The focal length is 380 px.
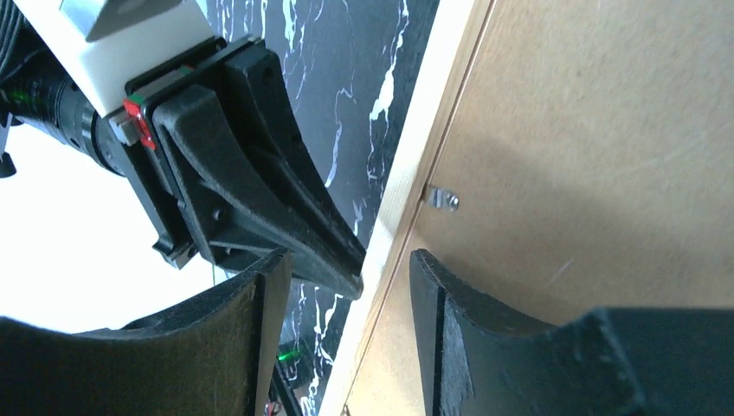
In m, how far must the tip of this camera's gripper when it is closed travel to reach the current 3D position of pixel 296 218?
0.037

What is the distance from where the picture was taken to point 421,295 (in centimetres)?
11.2

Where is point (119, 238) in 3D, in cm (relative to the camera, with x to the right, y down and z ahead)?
(-41.6, 4.5, 62.4)

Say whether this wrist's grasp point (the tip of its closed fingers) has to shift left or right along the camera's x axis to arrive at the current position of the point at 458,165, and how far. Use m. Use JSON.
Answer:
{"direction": "right", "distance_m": 0.041}

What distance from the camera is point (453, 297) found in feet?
0.298

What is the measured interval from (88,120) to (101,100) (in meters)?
0.051

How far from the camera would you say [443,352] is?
8.2 centimetres

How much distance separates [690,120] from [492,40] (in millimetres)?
59

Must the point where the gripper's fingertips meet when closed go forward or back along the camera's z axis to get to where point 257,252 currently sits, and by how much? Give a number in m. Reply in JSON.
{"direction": "forward", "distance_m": 0.032}

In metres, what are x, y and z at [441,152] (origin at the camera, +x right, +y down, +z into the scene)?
(0.028, -0.023, 0.143)

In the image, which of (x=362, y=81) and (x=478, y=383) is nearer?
(x=478, y=383)

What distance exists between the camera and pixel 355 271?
0.633ft

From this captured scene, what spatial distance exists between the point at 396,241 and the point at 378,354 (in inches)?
3.08

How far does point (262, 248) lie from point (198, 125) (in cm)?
6.7

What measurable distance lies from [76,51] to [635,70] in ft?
0.525

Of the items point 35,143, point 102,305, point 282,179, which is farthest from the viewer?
point 102,305

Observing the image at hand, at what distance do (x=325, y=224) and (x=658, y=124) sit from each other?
135 millimetres

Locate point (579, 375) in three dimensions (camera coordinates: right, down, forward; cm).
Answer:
(2.1, 1.6, 3.7)

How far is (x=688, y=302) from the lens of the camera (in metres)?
0.084

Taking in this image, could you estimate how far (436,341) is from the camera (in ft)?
0.291

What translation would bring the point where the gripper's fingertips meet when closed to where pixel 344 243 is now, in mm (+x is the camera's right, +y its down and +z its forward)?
(-4, -2, 39)

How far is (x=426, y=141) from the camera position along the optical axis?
0.137m

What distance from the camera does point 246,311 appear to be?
8.9 centimetres

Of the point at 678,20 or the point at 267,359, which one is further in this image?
the point at 267,359

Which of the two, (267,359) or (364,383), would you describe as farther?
(364,383)

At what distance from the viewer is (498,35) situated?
11.4 centimetres

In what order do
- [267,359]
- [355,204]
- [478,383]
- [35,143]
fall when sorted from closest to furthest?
1. [478,383]
2. [267,359]
3. [355,204]
4. [35,143]
